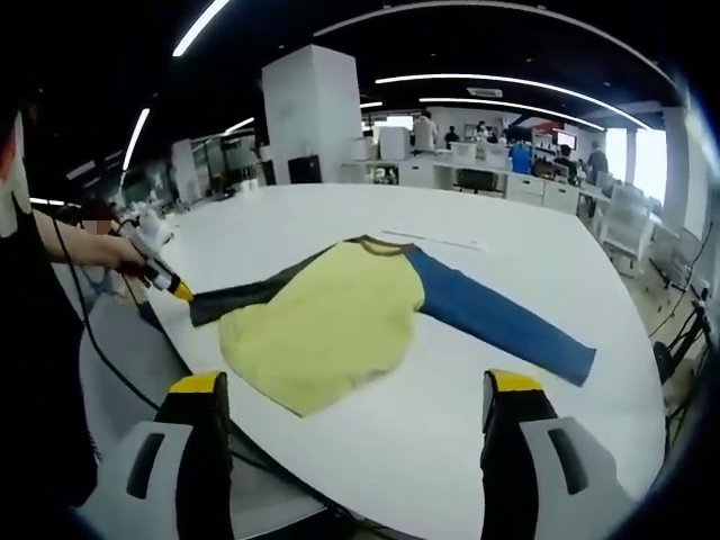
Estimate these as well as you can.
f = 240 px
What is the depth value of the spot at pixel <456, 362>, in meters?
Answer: 0.275 meters
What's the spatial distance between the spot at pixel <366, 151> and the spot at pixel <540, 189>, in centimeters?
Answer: 196.5 centimeters
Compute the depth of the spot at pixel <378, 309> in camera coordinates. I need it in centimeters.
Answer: 37.5 centimeters
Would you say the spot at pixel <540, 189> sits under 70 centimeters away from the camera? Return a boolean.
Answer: false
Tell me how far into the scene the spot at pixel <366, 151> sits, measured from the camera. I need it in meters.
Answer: 2.556 meters
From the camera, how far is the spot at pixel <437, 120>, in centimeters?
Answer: 538.4 centimeters
